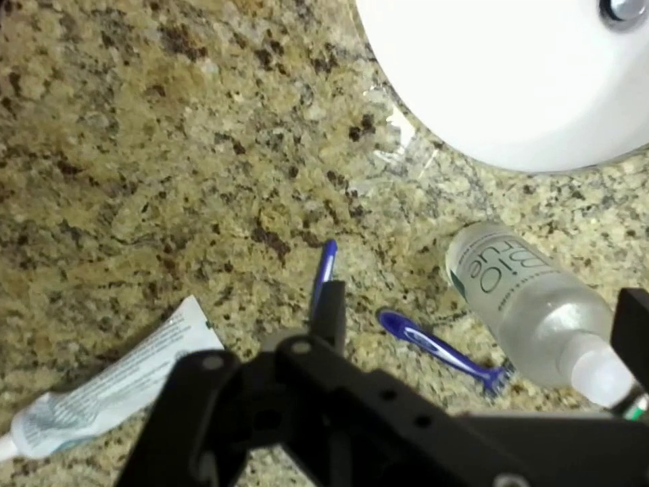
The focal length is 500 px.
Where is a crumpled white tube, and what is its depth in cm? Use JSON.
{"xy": [116, 385], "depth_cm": 33.3}
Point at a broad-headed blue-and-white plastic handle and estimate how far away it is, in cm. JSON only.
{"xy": [433, 346], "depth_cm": 38.2}
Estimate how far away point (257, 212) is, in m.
0.335
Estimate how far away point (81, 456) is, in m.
0.370
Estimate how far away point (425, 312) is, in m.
0.385
